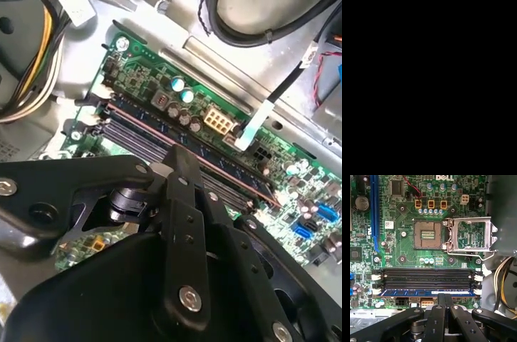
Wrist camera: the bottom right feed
To fit around the processor socket @ (427, 235), the fingers should spread 4.0 centimeters.
The range from the camera to the green motherboard @ (403, 249) is 21.0 centimeters.
From where the picture was taken, the processor socket @ (427, 235) is about 20.9 centimeters away.
The camera sees the ram @ (427, 293) at a depth of 20.2 centimeters.
A straight line from the green motherboard @ (403, 249) to the processor socket @ (427, 235) would be 4.3 centimeters long.
